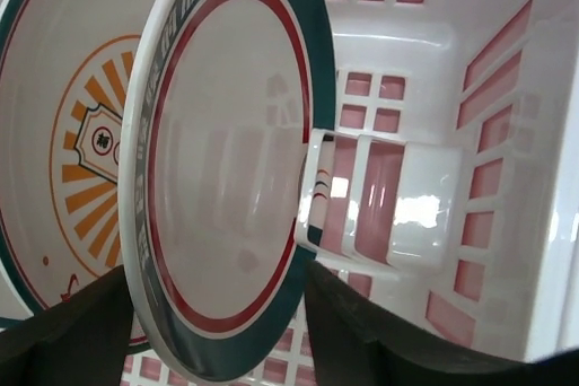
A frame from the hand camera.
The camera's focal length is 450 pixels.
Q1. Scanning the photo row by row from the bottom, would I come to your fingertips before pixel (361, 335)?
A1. no

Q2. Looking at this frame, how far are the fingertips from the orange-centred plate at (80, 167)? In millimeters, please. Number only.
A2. 67

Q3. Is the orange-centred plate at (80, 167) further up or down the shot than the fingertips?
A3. up

